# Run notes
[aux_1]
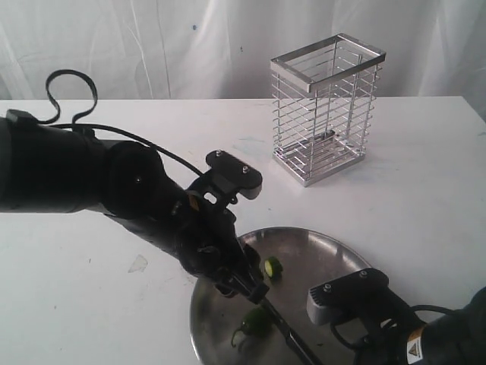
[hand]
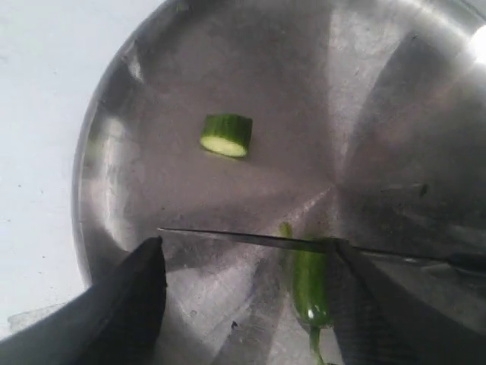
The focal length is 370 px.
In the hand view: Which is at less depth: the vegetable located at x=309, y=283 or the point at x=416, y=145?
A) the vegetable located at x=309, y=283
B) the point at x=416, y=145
A
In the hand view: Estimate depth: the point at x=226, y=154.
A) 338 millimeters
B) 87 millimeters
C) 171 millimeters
C
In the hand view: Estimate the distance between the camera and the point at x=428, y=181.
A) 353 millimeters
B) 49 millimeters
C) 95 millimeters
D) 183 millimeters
D
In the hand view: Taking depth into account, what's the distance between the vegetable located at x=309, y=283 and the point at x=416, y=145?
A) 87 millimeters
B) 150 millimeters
A
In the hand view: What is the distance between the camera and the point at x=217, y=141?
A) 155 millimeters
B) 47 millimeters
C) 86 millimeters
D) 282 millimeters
A
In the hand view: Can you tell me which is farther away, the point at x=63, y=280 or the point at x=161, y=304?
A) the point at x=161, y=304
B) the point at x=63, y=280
B
